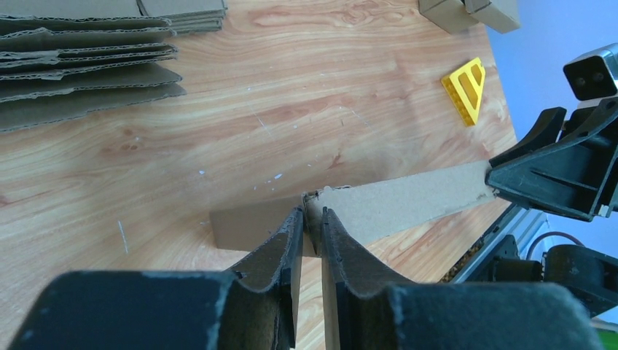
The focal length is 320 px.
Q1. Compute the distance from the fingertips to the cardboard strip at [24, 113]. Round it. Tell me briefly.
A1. Approximately 6 inches.

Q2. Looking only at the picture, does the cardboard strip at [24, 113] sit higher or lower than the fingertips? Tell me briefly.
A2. The cardboard strip at [24, 113] is higher in the picture.

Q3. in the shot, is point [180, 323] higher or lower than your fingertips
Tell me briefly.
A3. Point [180, 323] is lower in the shot.

